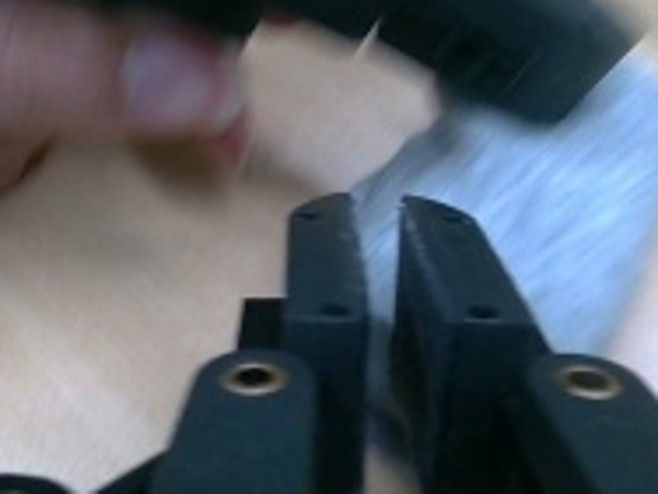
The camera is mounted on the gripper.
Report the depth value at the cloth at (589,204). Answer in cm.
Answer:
12.2
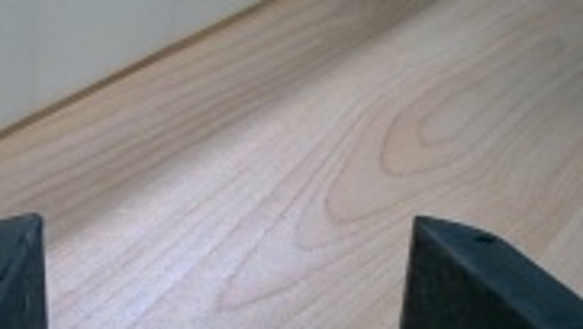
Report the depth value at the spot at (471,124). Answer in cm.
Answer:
24.6
